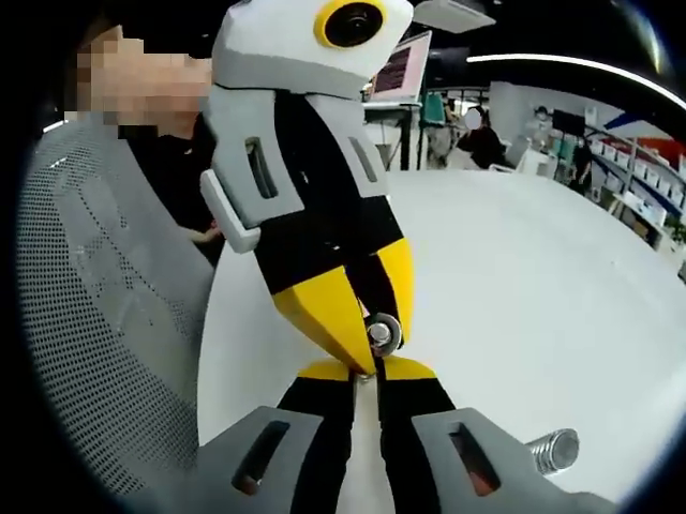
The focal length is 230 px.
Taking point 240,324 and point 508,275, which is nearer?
point 240,324

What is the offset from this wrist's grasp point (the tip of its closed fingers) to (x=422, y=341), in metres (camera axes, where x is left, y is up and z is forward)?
(-0.036, -0.008, 0.026)

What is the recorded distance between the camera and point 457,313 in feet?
0.572

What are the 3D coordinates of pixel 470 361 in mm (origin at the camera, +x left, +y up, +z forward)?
(-79, -76, 135)

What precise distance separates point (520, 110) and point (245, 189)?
588.0 centimetres

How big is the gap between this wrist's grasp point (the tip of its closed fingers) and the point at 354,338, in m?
0.055

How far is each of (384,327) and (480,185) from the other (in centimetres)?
52.7

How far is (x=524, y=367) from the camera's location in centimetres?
12.1

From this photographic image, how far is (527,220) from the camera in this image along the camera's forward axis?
0.333 metres

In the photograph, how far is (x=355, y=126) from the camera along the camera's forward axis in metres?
0.106

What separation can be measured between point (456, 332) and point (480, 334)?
2.2 centimetres

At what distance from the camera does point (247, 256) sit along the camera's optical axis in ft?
0.805

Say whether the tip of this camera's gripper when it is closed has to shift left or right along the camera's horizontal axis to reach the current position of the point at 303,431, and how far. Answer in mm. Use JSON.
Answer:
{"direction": "left", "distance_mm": 27}

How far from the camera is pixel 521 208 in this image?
380 millimetres

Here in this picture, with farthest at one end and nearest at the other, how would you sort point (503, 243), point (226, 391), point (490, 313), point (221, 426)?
point (503, 243) → point (490, 313) → point (226, 391) → point (221, 426)

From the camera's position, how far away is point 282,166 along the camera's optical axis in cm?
7.6

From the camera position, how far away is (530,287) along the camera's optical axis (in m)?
0.192

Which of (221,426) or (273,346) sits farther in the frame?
(273,346)

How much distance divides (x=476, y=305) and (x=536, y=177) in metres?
0.930

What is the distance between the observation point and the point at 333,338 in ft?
0.249

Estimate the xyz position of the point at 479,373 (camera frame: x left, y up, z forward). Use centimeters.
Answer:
(-8.4, -8.2, 12.6)

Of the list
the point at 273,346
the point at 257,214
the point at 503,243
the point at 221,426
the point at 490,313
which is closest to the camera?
the point at 257,214

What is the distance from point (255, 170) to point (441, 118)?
1.951 meters

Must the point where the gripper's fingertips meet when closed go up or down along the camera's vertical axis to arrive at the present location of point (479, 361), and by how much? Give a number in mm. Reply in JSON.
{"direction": "down", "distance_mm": 21}

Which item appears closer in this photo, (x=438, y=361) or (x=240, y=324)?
(x=438, y=361)

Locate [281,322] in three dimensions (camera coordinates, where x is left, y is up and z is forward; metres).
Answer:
(0.062, -0.054, 0.169)

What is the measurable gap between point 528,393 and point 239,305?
9.74 inches
